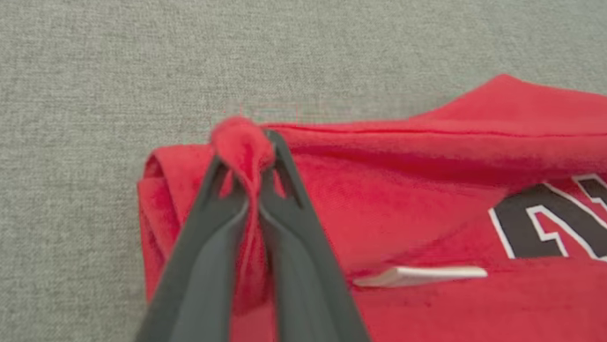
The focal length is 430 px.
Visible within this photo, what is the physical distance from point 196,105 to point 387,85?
0.09 metres

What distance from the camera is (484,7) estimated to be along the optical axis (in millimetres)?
270

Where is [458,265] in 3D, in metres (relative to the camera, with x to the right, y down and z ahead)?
(0.058, 0.035, 0.178)

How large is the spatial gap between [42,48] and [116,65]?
0.03 metres

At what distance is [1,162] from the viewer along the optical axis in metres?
0.13

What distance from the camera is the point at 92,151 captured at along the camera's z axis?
14.3 cm

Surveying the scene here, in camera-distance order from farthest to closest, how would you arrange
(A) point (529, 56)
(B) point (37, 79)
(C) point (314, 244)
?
(A) point (529, 56) → (B) point (37, 79) → (C) point (314, 244)

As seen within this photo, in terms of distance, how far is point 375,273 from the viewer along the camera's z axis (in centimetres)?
15.6

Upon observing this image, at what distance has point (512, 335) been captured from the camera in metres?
0.17

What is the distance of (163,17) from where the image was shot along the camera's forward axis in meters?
0.18

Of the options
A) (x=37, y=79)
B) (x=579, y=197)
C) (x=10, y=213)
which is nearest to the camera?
(x=10, y=213)

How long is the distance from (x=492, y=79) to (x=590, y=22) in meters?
0.14

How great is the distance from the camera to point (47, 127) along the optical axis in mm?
141

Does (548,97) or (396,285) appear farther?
(548,97)

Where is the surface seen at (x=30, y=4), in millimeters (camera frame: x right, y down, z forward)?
(-115, -70, 160)

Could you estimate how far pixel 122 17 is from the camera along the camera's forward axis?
0.567 ft

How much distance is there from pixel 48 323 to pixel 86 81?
0.09m

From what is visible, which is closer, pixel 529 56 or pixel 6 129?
pixel 6 129

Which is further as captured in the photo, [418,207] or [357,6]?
[357,6]

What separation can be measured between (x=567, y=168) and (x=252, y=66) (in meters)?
0.14

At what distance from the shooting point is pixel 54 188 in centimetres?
13.4

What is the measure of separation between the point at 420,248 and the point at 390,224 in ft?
0.06

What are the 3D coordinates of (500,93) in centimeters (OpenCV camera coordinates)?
(9.3, -3.7, 21.5)
